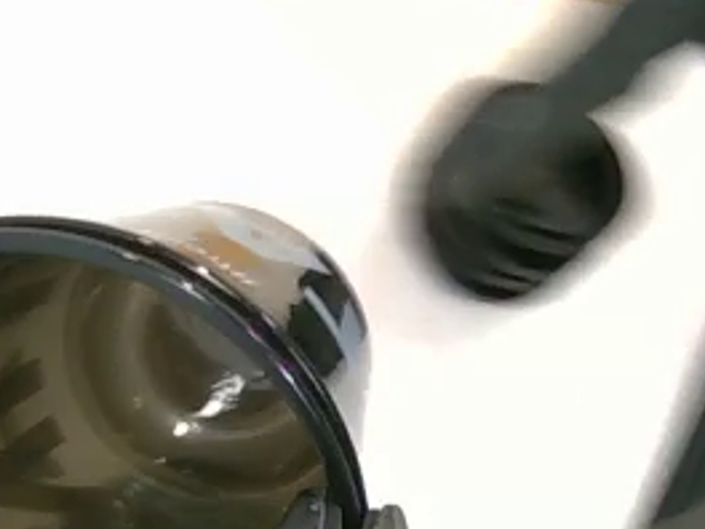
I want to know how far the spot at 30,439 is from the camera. 19.1 cm
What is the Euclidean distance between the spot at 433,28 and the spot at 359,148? 7.7 cm
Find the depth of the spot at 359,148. 50.3 cm
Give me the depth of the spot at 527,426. 47.9 cm
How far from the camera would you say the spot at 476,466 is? 46.8 cm
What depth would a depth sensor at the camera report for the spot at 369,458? 45.9 cm
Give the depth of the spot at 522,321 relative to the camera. 49.5 cm
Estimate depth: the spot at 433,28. 53.2 cm
